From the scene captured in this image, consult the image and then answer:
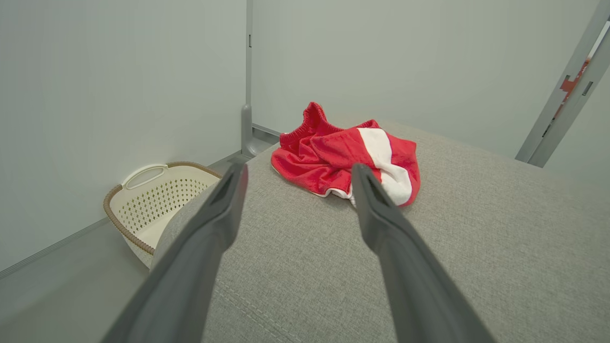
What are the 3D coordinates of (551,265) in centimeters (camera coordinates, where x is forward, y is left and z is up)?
(26.3, -24.3, -9.3)

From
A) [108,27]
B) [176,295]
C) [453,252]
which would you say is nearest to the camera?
[176,295]

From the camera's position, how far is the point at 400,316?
0.065 metres

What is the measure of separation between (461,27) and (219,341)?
84.5cm

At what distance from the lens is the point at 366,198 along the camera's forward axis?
0.283 feet

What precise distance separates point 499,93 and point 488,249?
62.1 cm

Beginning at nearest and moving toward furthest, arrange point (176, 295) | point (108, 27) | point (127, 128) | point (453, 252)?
point (176, 295) < point (453, 252) < point (108, 27) < point (127, 128)

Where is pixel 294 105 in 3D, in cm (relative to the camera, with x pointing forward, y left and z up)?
(101.1, 4.0, 26.0)

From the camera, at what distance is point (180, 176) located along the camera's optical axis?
70.1 centimetres

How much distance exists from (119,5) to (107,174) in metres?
0.342

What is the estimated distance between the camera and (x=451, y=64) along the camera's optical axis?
72.5 cm

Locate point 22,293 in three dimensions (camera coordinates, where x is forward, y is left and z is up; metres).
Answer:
(0.467, 0.557, -0.244)

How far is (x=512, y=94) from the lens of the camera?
0.693 metres

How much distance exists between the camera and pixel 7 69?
343 mm

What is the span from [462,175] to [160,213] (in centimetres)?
70.1

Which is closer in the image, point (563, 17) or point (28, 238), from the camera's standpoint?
point (28, 238)

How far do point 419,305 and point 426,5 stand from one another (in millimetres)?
844

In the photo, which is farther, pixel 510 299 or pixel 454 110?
pixel 454 110

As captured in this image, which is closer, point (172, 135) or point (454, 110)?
point (172, 135)

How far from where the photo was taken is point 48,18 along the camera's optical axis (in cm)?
36.1

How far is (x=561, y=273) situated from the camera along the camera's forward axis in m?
0.257

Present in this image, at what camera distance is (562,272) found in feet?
0.843

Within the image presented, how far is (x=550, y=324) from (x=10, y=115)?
28.42 inches
